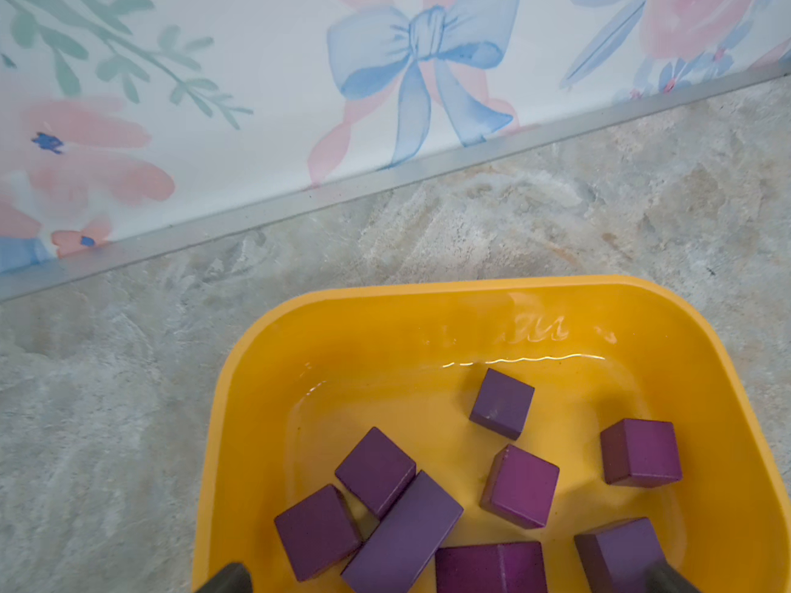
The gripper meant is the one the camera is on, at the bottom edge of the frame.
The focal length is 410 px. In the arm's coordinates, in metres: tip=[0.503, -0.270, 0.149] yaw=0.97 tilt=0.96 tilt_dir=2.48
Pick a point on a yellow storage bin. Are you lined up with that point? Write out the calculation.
Yellow storage bin: at (531, 318)
Where the gripper would land if it went straight down: (429, 578)
Error right in the image: about 0.053 m
Error up in the image: about 0.120 m
Image right, in the arm's axes = (cos(yaw), sin(yaw)) = (cos(0.97), sin(0.97)) = (0.565, 0.825)
Image up, in the arm's axes = (-sin(yaw), cos(yaw)) = (-0.825, 0.565)
Move = error right * image right + error up * image up = 0.053 * (0.565, 0.825) + 0.120 * (-0.825, 0.565) = (-0.069, 0.112) m
Target = tip + move = (0.503, -0.270) + (-0.069, 0.112) = (0.434, -0.158) m
Length of the move = sqrt((-0.069)^2 + 0.112^2) = 0.132 m
Lined up (within 0.02 m)? 0.132 >= 0.02, so no
